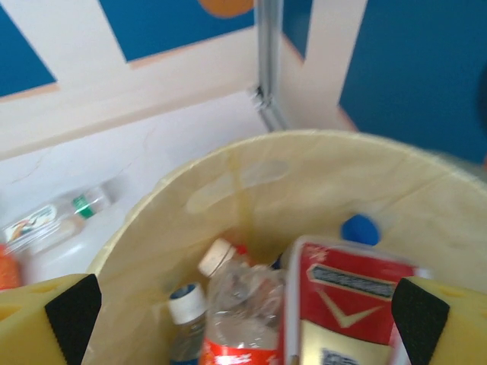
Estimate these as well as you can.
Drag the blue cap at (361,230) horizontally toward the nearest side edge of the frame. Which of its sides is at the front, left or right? right
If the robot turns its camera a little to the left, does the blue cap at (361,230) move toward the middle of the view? no
